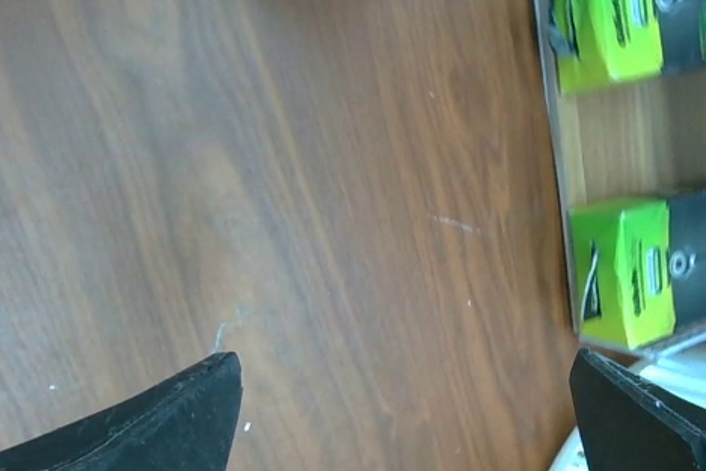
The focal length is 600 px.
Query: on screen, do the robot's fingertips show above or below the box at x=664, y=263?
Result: Below.
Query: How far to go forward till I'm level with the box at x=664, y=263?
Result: 207 millimetres.
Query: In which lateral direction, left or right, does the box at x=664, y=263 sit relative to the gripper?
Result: Right.
